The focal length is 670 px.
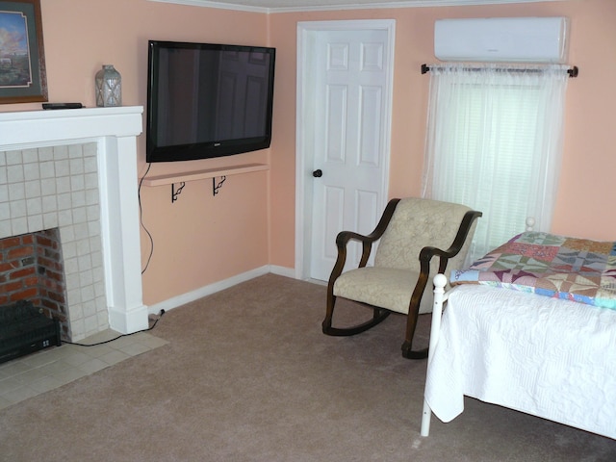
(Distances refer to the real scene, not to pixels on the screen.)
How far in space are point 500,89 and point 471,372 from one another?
1.96 meters

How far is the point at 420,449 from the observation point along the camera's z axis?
3082mm

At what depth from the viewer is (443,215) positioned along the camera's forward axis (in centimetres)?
430

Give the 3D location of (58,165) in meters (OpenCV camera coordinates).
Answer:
(-1.44, -0.38, 3.85)

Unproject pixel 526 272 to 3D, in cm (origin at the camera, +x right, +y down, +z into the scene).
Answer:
(102, 19, 311)

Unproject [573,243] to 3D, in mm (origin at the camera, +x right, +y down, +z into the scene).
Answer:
(1468, 72, 3707)

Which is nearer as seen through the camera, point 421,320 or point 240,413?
point 240,413

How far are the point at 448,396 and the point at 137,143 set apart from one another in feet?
8.24

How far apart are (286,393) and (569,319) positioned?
1.53 meters

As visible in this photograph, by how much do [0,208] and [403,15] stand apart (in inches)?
110

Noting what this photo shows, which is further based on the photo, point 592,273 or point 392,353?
point 392,353

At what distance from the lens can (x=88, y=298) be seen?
4176mm

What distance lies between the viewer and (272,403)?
3469mm

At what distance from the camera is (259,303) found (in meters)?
4.86

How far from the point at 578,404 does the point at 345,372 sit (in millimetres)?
1397

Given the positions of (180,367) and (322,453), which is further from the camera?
(180,367)

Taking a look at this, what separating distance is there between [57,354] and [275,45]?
2.75 m

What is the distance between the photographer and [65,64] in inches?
148

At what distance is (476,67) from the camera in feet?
13.7

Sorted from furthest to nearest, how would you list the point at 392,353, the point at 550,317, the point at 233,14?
the point at 233,14 → the point at 392,353 → the point at 550,317

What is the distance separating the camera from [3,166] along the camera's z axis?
3596 mm

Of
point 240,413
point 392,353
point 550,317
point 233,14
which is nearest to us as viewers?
point 550,317

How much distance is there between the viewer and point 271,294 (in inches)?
199
